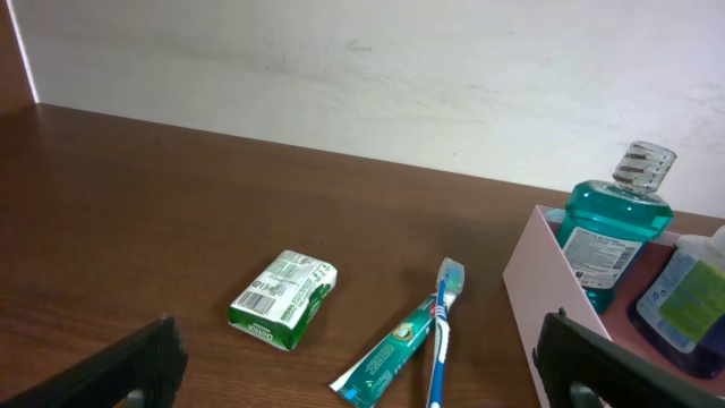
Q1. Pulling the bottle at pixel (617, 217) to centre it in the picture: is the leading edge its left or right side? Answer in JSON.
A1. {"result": "left"}

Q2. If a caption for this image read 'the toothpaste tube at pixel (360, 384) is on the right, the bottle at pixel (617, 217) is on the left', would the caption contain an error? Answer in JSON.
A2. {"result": "yes"}

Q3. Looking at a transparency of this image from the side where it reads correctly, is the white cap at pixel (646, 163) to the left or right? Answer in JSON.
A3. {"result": "right"}

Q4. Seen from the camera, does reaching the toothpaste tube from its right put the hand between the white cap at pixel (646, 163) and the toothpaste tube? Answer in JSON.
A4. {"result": "yes"}

